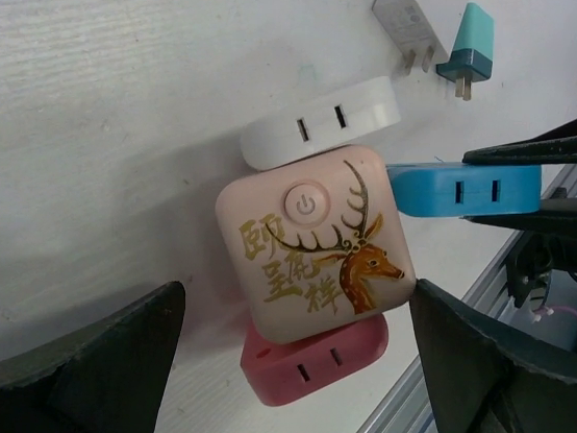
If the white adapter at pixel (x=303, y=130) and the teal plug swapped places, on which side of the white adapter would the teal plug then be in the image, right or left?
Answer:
left
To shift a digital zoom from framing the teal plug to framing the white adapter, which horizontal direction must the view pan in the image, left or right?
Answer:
left
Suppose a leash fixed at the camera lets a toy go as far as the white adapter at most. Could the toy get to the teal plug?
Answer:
no
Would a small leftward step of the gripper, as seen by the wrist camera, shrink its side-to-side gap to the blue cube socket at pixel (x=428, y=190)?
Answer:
no
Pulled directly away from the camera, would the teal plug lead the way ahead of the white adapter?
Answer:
yes
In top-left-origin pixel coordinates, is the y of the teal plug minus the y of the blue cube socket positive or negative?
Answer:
negative
